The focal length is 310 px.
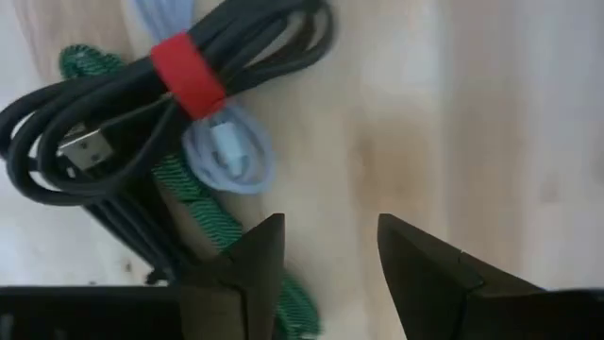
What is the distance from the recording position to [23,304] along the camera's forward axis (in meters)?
0.036

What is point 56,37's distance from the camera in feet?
0.443

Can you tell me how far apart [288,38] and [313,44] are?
0.034 ft

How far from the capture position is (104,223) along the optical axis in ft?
0.434

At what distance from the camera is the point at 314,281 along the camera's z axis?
0.521 feet

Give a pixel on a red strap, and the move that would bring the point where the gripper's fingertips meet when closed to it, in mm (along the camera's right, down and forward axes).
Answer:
[185,72], offset (-48, -50, -11)

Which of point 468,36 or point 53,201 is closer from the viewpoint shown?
point 53,201

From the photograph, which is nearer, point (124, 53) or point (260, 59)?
point (260, 59)

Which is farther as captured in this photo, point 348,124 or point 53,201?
point 348,124

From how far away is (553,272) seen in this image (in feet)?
0.512

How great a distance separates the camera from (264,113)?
0.463ft

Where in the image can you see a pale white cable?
[228,150]

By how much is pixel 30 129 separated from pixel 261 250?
88 mm

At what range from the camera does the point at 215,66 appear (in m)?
0.101

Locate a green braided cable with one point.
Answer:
(197, 210)

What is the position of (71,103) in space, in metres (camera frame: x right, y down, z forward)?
(-0.075, -0.022, 0.099)

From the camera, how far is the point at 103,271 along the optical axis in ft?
0.522

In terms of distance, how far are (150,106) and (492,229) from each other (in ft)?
0.530

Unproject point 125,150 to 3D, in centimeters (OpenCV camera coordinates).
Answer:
(-6.1, -0.7, 10.5)

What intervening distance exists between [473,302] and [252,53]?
0.096m
